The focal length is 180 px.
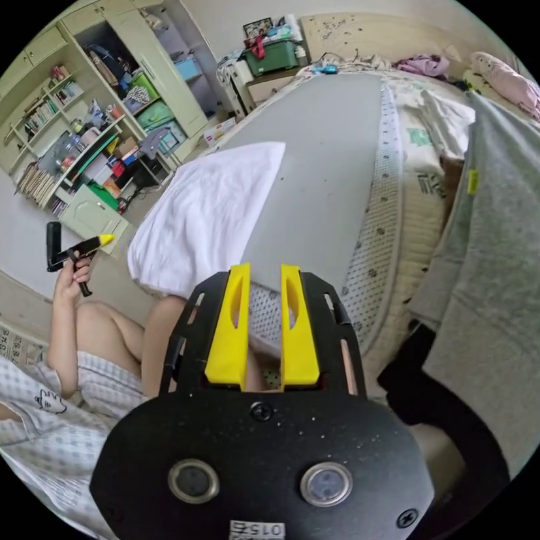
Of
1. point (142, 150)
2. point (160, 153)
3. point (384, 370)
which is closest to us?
point (384, 370)

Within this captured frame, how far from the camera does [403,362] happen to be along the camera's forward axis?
151 mm

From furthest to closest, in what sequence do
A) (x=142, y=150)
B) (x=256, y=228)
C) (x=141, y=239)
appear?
(x=142, y=150)
(x=141, y=239)
(x=256, y=228)

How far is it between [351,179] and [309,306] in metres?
0.30

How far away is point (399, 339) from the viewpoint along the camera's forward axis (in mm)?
173

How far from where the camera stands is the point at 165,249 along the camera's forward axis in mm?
325

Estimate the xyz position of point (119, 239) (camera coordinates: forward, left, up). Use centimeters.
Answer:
(167.4, 174.7, 35.5)

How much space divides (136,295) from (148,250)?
114.2cm

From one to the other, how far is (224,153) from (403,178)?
1.379 ft

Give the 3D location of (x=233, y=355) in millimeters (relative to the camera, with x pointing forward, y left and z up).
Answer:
(65, 14, -33)

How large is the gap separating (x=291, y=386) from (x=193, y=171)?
0.53m

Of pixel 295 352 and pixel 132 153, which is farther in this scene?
pixel 132 153

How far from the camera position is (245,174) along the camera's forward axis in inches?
13.69

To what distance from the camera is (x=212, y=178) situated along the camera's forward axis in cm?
38.1

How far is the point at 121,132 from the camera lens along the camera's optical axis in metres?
1.31

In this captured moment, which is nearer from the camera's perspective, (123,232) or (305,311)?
(305,311)

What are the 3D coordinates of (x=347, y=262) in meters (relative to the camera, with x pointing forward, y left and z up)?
(0.220, -0.097, 0.010)

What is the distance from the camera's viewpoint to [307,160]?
1.125 feet

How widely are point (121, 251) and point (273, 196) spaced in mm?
2012

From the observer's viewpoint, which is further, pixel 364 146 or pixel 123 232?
pixel 123 232

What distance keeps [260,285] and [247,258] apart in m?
0.05

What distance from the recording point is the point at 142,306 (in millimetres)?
1086

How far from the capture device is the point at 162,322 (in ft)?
0.84
